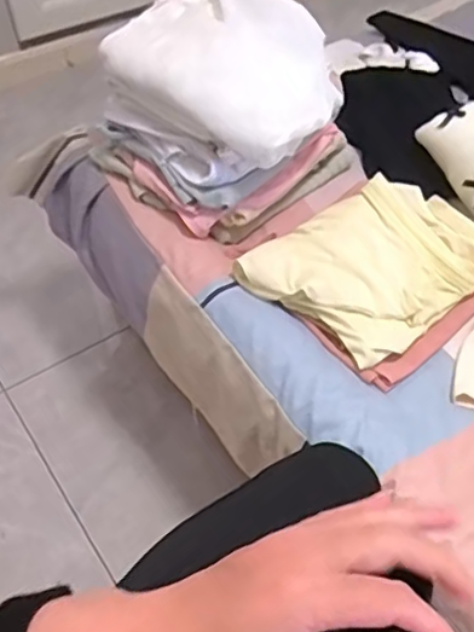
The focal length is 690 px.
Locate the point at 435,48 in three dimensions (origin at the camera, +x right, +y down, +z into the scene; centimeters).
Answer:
(34.4, -46.2, 117.8)

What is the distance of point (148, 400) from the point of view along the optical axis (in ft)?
3.963

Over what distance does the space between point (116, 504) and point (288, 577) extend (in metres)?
0.873

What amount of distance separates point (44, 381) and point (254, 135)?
65.4 centimetres

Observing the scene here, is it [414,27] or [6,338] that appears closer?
[414,27]

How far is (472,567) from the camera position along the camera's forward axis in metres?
0.630

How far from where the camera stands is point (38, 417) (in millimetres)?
1210

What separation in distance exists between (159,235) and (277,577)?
0.648 m

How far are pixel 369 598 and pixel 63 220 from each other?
2.804 feet

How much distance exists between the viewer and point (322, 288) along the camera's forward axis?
0.815 meters

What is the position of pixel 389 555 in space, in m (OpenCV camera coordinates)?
(0.069, 0.108, 0.307)

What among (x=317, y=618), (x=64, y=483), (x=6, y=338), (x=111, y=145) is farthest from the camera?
(x=6, y=338)

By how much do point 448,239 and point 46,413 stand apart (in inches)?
28.77

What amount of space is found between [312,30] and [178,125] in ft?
0.716

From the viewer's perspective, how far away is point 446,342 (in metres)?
0.836

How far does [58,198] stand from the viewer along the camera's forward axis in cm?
102.1

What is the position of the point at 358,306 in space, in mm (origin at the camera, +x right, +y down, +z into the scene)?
(144, -12, 812)

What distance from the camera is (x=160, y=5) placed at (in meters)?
0.869

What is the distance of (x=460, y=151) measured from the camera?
3.051 feet

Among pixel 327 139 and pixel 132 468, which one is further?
pixel 132 468

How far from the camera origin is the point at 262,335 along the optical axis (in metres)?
0.793

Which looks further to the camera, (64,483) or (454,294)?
(64,483)

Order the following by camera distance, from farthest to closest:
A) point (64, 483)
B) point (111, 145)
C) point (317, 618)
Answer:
1. point (64, 483)
2. point (111, 145)
3. point (317, 618)
